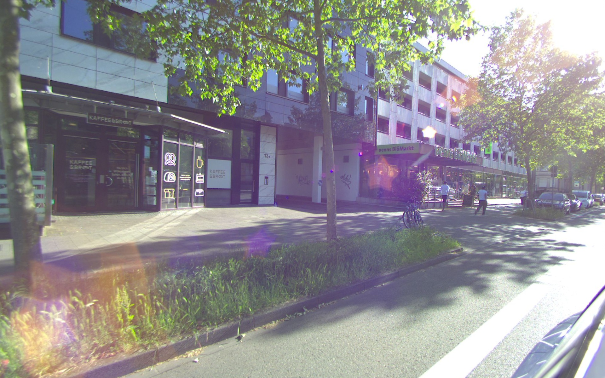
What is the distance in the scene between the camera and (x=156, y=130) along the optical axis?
1170cm

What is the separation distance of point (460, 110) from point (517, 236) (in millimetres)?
10803

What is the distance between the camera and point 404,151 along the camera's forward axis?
20907 mm

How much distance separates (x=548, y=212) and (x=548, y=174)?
2820 inches

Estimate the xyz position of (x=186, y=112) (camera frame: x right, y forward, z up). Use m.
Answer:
(-5.08, 14.16, 3.15)

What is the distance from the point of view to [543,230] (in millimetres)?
11736

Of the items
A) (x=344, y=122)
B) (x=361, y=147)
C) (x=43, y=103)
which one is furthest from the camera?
(x=361, y=147)

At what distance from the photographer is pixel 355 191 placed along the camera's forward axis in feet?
75.5

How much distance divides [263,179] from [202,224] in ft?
25.0

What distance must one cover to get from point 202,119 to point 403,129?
23073 millimetres

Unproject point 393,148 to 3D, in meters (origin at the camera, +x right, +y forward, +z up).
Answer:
(6.50, 21.34, 2.44)

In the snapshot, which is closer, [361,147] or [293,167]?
[361,147]

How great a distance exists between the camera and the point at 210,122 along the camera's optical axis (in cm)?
1510

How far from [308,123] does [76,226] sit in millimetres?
12176

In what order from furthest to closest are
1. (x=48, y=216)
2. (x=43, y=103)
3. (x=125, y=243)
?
(x=43, y=103) → (x=48, y=216) → (x=125, y=243)

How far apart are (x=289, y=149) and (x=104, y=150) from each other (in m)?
18.6

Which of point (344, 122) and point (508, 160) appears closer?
point (344, 122)

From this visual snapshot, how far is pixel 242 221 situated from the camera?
34.6 ft

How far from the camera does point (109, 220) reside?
9.44m

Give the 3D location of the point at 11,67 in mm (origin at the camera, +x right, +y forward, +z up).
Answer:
(-2918, 3177, 1151)

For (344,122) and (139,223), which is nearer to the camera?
(139,223)

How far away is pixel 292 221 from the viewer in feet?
35.7

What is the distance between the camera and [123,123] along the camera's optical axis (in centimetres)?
1024
